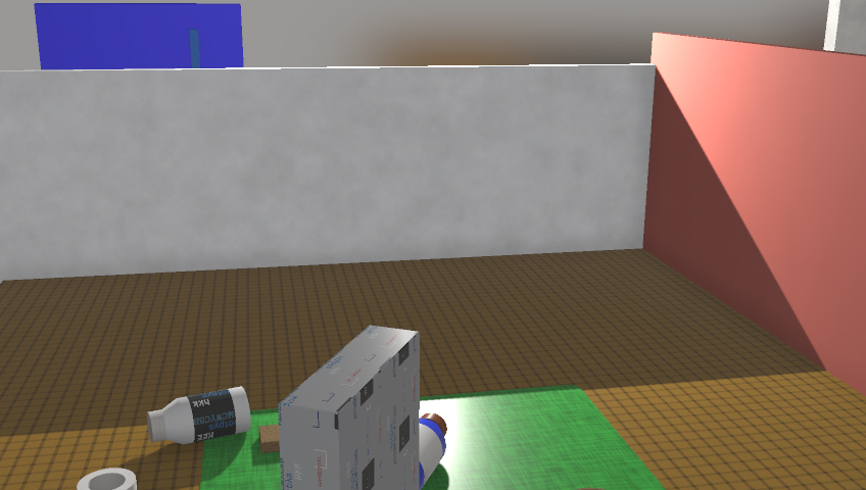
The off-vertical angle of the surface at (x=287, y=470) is 0 degrees.
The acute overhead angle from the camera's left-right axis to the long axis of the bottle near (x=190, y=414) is 26 degrees.
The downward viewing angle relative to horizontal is 16 degrees.
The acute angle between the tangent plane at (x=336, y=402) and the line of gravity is 90 degrees.
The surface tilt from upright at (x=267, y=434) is 90 degrees.
